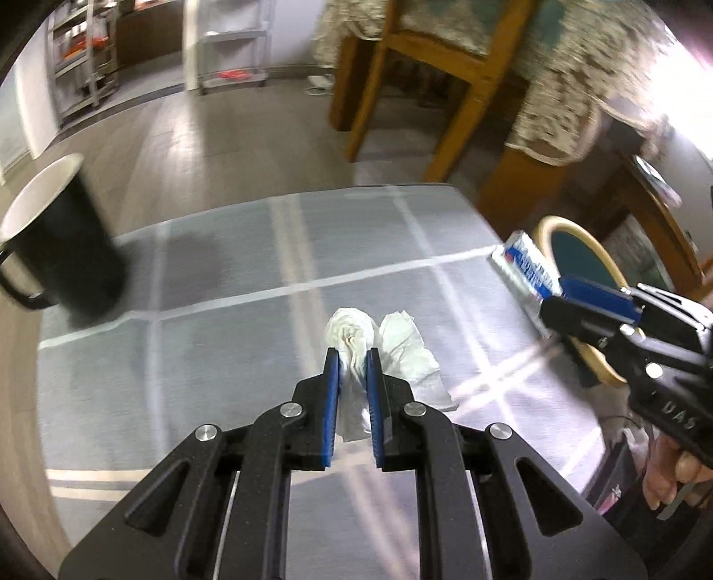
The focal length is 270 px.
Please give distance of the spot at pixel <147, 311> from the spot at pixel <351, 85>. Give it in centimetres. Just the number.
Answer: 86.1
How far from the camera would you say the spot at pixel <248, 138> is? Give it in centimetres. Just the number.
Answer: 72.9
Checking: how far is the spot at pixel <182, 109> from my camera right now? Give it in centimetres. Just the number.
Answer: 82.9
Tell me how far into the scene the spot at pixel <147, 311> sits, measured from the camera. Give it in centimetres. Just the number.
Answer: 17.0
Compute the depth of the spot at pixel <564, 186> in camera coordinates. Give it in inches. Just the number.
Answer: 12.8
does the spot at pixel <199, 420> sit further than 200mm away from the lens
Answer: no
